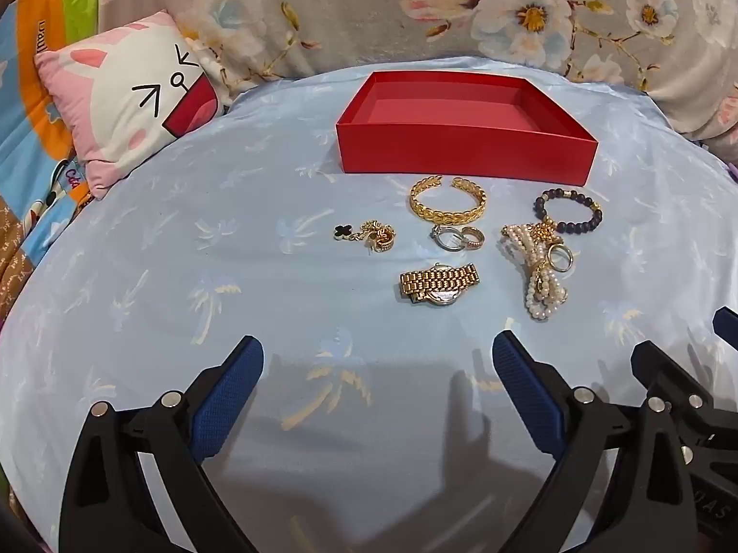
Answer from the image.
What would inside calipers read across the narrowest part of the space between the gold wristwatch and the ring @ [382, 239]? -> 33 mm.
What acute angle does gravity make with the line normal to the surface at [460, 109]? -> 4°.
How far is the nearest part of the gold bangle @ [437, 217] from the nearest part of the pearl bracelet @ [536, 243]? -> 29 mm.
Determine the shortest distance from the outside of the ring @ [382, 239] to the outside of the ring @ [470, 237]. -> 26 mm.
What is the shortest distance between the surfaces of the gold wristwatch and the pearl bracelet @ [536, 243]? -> 27 mm.
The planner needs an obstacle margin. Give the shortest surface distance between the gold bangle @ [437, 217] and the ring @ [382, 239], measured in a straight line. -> 26 mm.
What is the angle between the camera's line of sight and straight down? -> 41°.
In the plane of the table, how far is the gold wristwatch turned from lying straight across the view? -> 11°.
